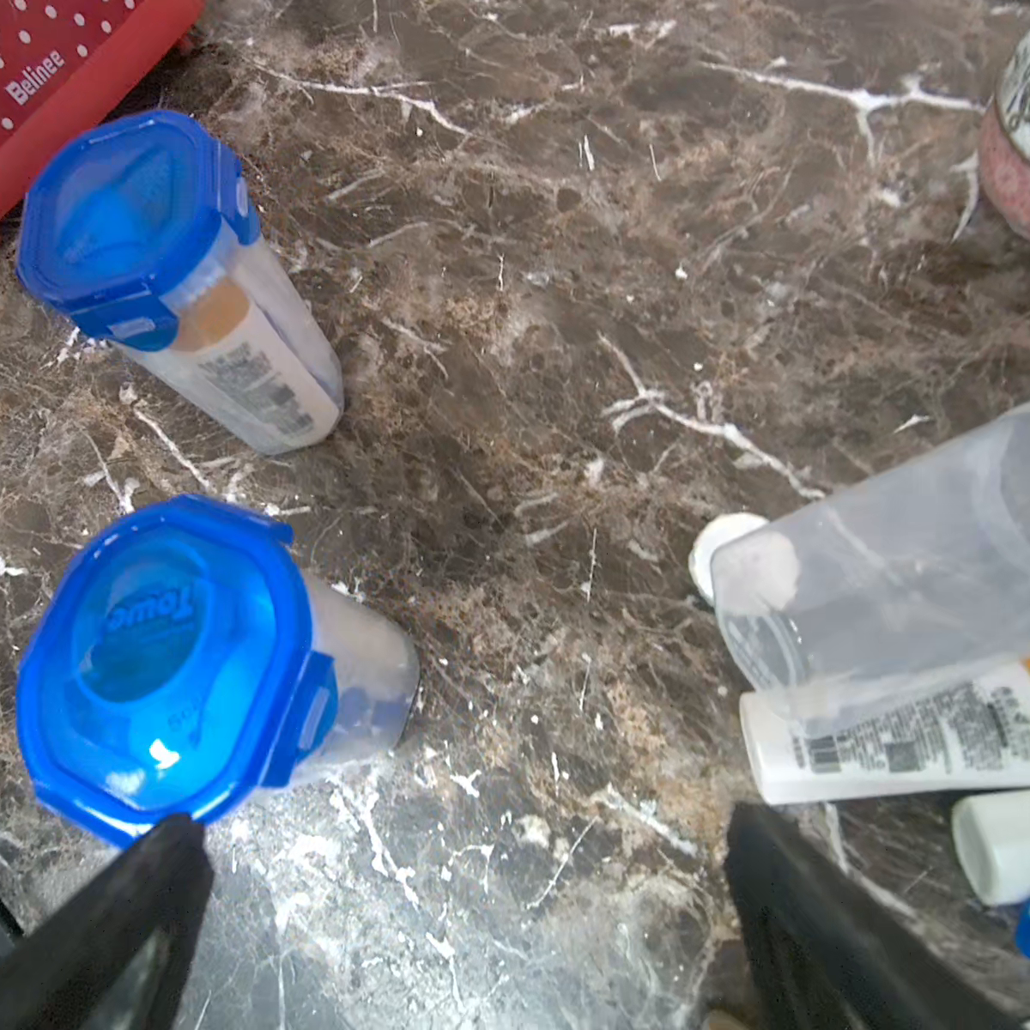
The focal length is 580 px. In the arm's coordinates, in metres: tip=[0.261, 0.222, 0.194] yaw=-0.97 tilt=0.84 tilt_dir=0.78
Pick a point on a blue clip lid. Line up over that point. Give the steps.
Blue clip lid: at (173, 684)
Where the gripper would land: (545, 780)
Offset right in the picture ≈ -0.087 m
Offset up in the picture ≈ 0.027 m
Picture right, in the arm's axes = (cos(yaw), sin(yaw)) = (cos(-0.97), sin(-0.97)) = (0.565, -0.825)
Picture up, in the arm's axes = (-sin(yaw), cos(yaw)) = (0.825, 0.565)
Move = offset right × picture right + offset up × picture up = -0.087 × (0.565, -0.825) + 0.027 × (0.825, 0.565) = (-0.027, 0.087) m
Target = tip + move = (0.261, 0.222) + (-0.027, 0.087) = (0.234, 0.309) m
Length of the move = √((-0.027)² + 0.087²) = 0.091 m
Lined up already (within 0.02 m)? 0.091 ≥ 0.02, so no
